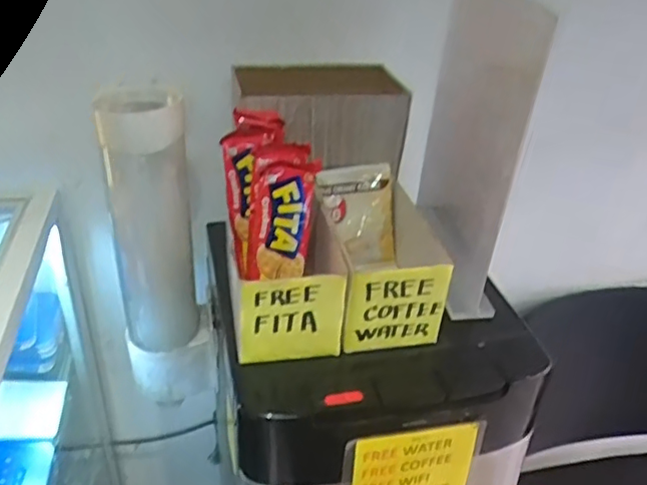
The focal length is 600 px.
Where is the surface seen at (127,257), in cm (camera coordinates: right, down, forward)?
(-20.6, 1.5, 62.7)

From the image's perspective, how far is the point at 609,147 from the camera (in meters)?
0.71

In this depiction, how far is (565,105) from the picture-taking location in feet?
1.81

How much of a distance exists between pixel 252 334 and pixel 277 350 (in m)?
0.03

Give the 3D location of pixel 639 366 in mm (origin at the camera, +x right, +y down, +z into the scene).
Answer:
(661, 259, 1248)

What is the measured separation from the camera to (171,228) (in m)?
0.64

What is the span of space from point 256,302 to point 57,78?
572 mm

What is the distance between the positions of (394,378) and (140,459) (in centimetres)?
69.5

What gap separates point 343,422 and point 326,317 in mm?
93

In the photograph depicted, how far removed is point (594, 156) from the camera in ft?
2.41

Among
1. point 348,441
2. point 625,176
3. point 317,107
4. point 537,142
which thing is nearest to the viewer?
point 348,441

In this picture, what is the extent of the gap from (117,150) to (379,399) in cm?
32.9

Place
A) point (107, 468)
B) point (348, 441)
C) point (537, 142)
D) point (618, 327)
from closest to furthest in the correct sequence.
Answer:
point (348, 441)
point (537, 142)
point (107, 468)
point (618, 327)

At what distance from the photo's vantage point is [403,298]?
0.55 m

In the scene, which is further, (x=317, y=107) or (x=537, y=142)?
(x=537, y=142)

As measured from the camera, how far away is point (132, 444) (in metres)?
1.03

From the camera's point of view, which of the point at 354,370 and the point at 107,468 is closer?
the point at 354,370

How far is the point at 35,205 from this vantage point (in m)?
0.66

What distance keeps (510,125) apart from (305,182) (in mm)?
241

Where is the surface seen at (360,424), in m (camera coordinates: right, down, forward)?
(0.032, 0.160, 0.525)

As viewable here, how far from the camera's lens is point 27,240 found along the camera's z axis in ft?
2.04

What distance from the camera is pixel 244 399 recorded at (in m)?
0.52

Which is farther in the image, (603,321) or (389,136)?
(603,321)
